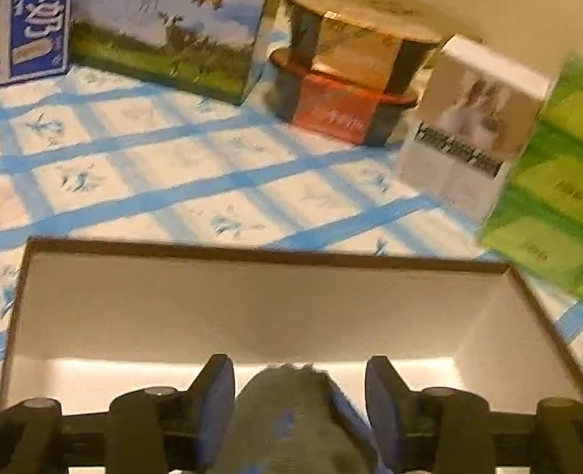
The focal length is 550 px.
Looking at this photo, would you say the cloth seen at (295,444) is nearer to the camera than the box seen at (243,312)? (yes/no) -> Yes.
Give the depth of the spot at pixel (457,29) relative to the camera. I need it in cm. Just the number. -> 115
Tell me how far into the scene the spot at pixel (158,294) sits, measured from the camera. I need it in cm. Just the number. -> 34
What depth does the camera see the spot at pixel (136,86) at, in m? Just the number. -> 0.72
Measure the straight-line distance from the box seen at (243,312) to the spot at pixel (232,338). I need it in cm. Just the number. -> 3
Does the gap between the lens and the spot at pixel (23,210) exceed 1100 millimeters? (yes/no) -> No.
